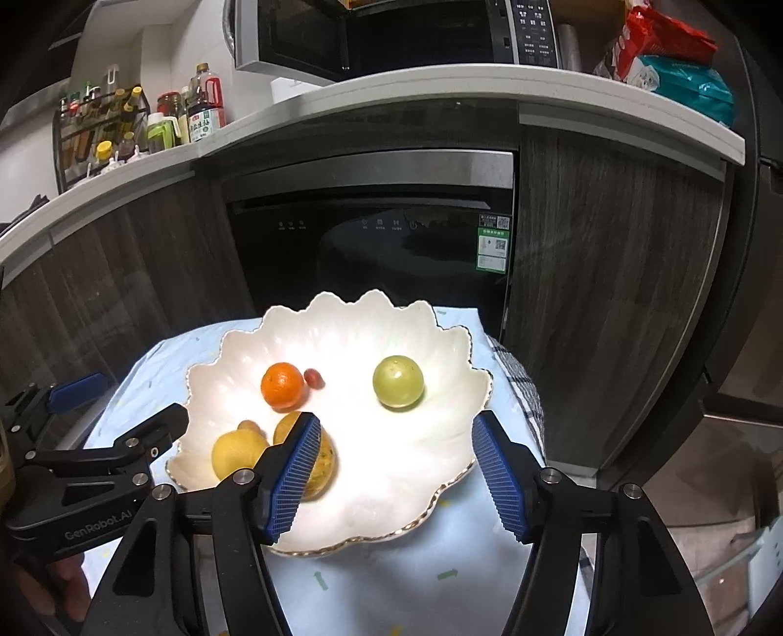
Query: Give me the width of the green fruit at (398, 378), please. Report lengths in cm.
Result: 4.6 centimetres
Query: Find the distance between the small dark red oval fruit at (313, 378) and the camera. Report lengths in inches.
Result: 12.1 inches
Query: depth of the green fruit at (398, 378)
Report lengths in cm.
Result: 26.2 centimetres
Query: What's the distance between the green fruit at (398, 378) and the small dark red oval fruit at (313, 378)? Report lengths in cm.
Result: 9.9 centimetres
